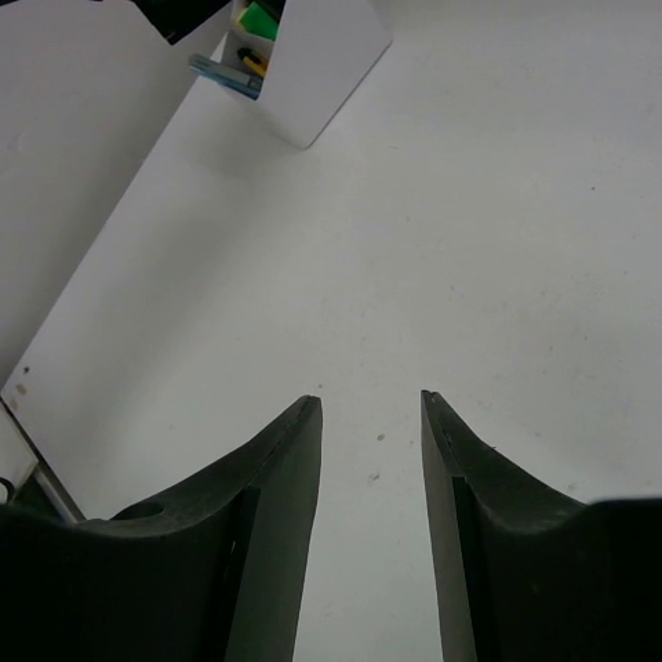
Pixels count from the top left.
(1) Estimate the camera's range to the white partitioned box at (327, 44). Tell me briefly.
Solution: I'd estimate 48.2 cm.
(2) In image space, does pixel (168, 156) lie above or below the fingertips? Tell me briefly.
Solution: Pixel (168, 156) appears above the fingertips in the shot.
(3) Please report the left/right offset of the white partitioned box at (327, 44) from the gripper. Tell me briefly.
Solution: Best guess: 4.8 cm to the left.
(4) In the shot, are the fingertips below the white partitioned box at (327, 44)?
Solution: Yes.
